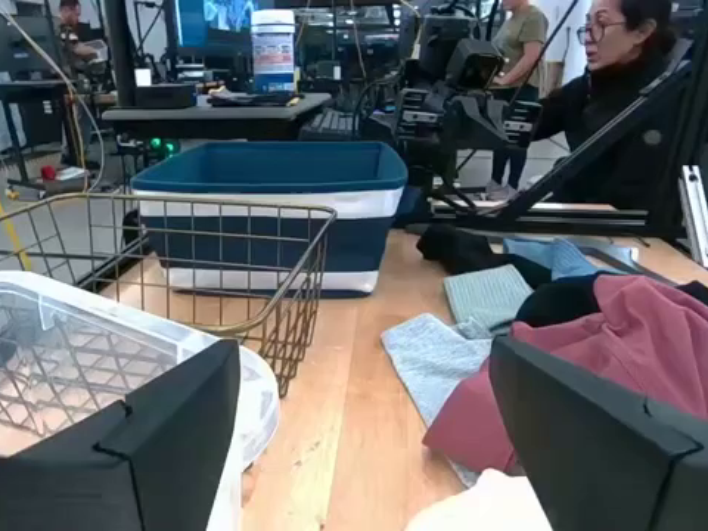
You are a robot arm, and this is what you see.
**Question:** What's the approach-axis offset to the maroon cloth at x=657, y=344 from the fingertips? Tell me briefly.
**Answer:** Around 14.3 cm forward.

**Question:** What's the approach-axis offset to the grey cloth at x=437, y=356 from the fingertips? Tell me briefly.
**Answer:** Around 25.7 cm forward.

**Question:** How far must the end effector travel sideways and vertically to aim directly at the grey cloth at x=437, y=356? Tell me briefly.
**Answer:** 8.9 cm right and 15.0 cm down in the tool frame.

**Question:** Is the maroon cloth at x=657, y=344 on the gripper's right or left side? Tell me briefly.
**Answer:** Hmm, right.

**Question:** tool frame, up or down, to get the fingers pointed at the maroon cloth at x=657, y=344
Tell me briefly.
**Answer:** It's down in the gripper's frame.

